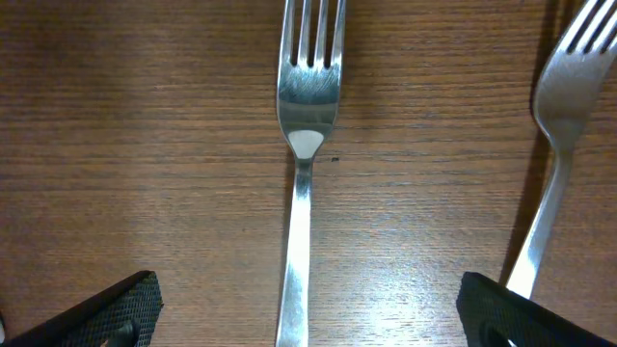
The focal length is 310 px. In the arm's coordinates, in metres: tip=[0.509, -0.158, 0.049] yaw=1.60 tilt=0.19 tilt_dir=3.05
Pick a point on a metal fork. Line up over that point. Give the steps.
Metal fork: at (573, 76)
Going straight down, the gripper lands at: (303, 220)
Offset right in the image ≈ 0.110 m
Offset up in the image ≈ 0.065 m
Image right, in the arm's axes = (cos(yaw), sin(yaw)) = (cos(1.60), sin(1.60)) = (-0.029, 1.000)
Image up, in the arm's axes = (-sin(yaw), cos(yaw)) = (-1.000, -0.029)
Move = offset right × image right + offset up × image up = 0.110 × (-0.029, 1.000) + 0.065 × (-1.000, -0.029) = (-0.068, 0.108) m
Target = tip + move = (0.509, -0.158) + (-0.068, 0.108) = (0.441, -0.050) m
Length of the move = √((-0.068)² + 0.108²) = 0.128 m
Already lined up (within 0.02 m)? 0.128 ≥ 0.02, so no
